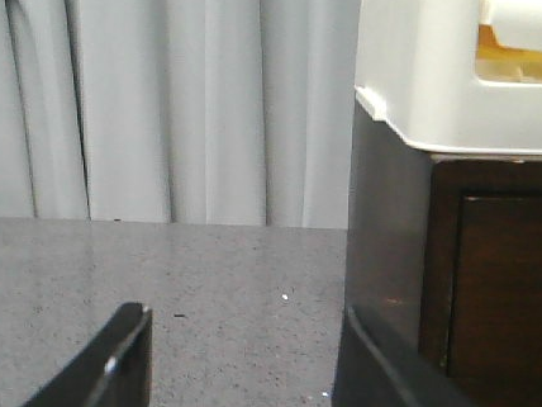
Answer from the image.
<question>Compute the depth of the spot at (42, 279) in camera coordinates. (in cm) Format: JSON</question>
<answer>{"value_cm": 64.6}</answer>
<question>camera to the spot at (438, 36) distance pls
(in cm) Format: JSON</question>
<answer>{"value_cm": 24.5}</answer>
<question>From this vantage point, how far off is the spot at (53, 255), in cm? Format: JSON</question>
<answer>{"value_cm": 70.7}</answer>
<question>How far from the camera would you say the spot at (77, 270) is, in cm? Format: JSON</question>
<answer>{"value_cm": 66.7}</answer>
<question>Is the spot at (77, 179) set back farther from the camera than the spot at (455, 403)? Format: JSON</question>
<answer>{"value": true}</answer>
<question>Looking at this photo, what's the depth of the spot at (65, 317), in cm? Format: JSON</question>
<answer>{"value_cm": 57.1}</answer>
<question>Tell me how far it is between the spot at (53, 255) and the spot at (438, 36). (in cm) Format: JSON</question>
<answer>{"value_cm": 57.1}</answer>
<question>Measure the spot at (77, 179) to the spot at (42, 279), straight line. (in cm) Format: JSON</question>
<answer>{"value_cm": 19.0}</answer>
